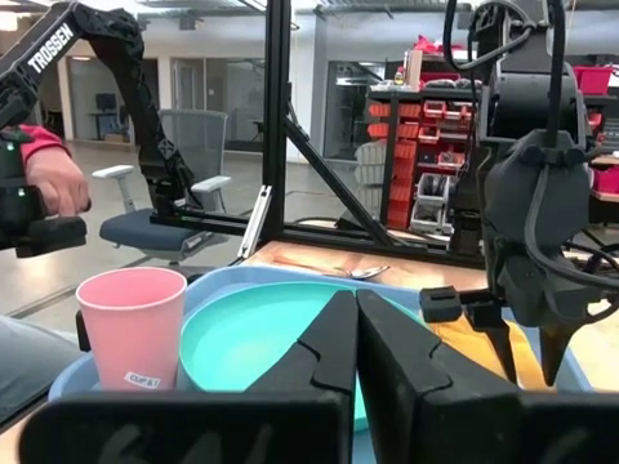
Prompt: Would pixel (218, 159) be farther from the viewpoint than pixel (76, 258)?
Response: No.

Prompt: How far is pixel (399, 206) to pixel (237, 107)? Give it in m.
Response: 2.90m.

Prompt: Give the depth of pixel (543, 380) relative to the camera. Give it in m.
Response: 0.40m.

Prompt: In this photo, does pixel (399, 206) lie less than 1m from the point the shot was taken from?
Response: No.

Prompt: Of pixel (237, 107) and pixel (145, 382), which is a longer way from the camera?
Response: Pixel (237, 107).

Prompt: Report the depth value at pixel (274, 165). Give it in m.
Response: 0.76m.

